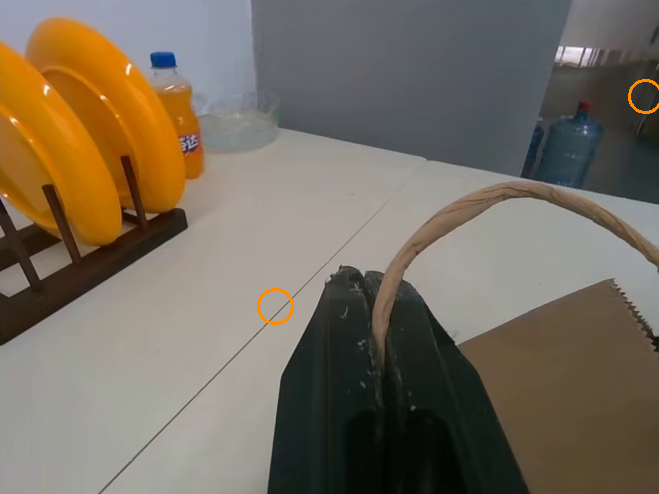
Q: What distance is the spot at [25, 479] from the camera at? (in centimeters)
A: 22.9
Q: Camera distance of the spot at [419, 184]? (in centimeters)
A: 56.1
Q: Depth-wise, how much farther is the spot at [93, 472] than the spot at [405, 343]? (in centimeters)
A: 16.9
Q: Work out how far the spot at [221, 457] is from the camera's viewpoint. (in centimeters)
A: 24.1
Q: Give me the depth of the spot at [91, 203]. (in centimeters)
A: 30.9
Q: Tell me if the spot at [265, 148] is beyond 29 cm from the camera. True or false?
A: True
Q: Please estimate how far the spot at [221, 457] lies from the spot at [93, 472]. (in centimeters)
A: 7.3
